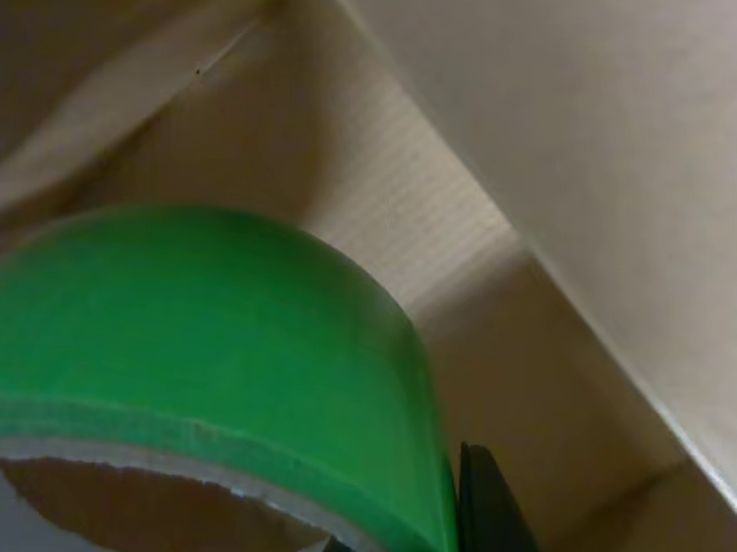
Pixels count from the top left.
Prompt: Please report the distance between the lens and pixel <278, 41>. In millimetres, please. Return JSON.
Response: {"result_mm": 157}

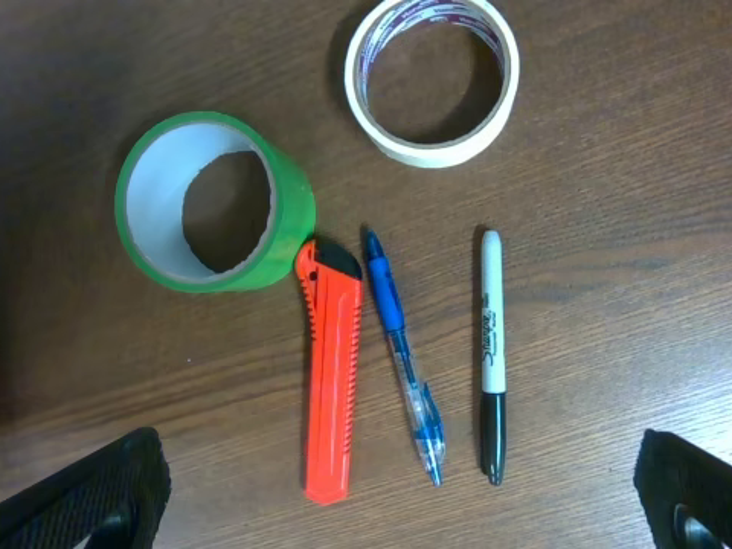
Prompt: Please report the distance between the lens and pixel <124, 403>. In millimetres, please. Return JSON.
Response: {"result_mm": 314}

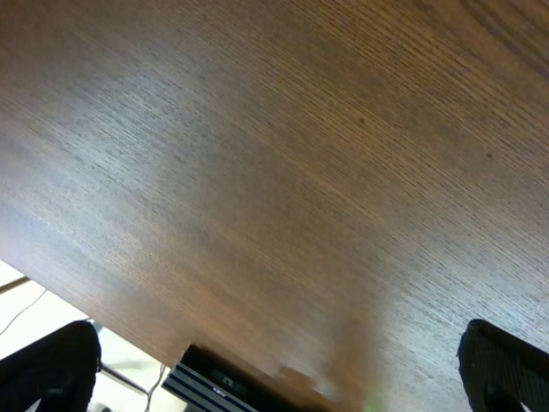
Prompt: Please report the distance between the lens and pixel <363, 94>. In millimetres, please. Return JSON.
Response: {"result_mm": 188}

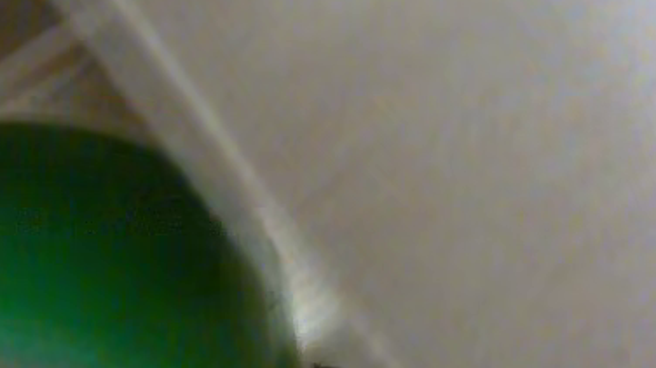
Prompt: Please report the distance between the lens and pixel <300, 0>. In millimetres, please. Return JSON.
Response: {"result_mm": 127}

